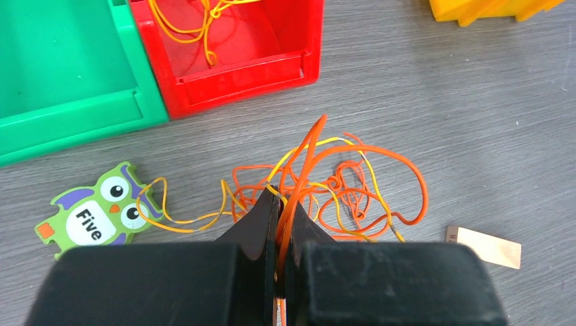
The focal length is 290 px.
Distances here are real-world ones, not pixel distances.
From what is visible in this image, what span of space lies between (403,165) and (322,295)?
273 millimetres

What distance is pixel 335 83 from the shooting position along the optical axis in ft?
0.912

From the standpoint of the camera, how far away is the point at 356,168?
26.9 centimetres

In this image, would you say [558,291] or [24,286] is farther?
[558,291]

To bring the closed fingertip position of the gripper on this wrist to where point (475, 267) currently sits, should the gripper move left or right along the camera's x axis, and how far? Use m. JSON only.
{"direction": "right", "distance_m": 0.025}

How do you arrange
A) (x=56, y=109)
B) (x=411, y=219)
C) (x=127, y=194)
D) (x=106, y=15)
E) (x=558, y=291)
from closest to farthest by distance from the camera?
1. (x=56, y=109)
2. (x=127, y=194)
3. (x=106, y=15)
4. (x=411, y=219)
5. (x=558, y=291)

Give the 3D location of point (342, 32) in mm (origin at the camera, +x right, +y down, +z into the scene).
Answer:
(54, -130, 290)

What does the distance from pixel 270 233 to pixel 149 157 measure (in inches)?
6.76

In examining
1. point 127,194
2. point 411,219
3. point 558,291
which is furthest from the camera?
point 558,291

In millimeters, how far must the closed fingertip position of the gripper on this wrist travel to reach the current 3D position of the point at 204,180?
106

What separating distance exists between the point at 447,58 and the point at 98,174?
0.352m

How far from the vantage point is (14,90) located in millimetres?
210

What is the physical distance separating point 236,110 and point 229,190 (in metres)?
0.068

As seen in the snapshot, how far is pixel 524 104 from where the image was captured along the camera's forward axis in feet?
1.101

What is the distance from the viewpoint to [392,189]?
27.5 centimetres

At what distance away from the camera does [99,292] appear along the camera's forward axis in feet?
0.101

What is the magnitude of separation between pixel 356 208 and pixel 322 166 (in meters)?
0.048

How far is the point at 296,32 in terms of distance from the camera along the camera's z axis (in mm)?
229

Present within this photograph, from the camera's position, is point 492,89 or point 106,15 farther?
point 492,89

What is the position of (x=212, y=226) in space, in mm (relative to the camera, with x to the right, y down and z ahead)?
(-59, 49, 229)

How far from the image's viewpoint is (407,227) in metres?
0.272

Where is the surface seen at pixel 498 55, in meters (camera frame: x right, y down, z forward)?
(0.246, -0.126, 0.339)

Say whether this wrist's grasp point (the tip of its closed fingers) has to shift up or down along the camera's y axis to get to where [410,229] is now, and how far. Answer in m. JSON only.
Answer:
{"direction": "down", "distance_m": 0.043}

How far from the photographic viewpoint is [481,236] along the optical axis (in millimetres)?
273

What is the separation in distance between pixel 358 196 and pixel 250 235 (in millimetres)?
192

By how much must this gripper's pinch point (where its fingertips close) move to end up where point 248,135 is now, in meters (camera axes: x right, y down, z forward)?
(-0.030, -0.042, 0.099)
